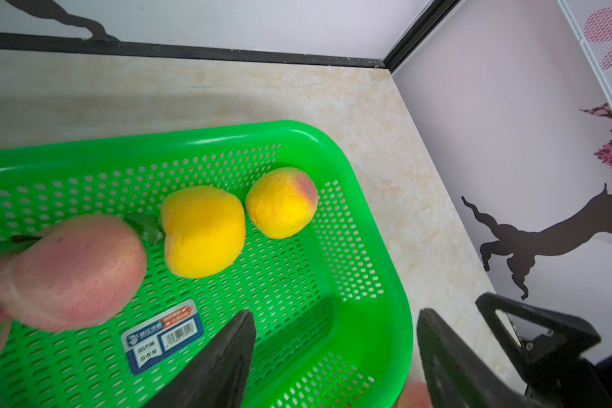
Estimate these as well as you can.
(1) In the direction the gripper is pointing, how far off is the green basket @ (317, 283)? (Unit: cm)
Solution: 15.3 centimetres
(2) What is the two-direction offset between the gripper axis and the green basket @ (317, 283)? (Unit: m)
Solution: 0.018 metres to the left, 0.141 metres down
